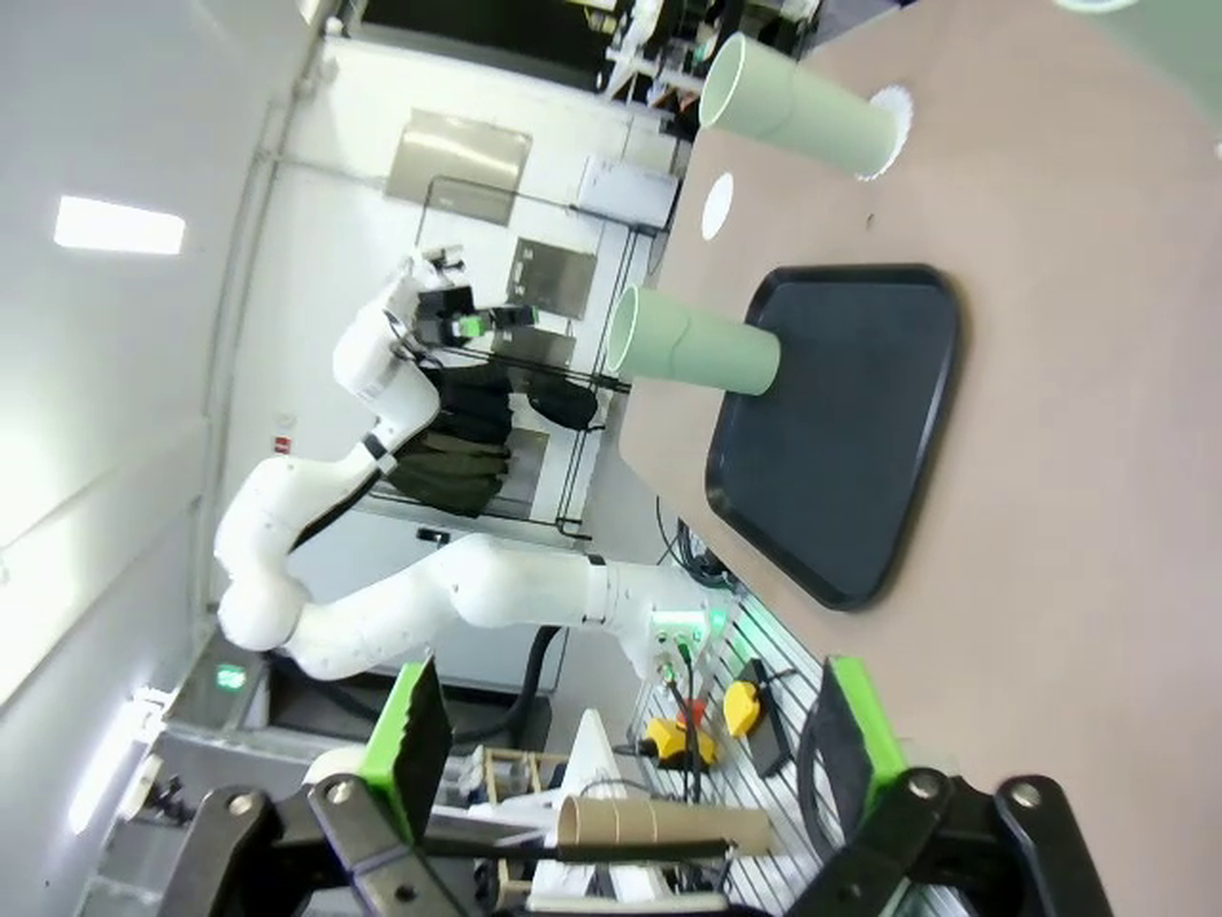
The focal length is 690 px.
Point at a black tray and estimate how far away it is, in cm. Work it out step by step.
Position in the image: (816, 459)
Endpoints: (787, 574), (871, 266)
Span in pixels = sqrt((871 - 787)^2 + (574 - 266)^2) = 319 px
True span ≈ 26.5 cm
Distance from the camera = focal length * true span / span in pixels = 690 * 26.5 / 319 = 57.3 cm
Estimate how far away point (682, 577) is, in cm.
103.5
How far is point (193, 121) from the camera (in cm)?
260.1
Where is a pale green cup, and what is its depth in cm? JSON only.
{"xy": [659, 339], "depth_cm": 62.1}
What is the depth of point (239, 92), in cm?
294.1
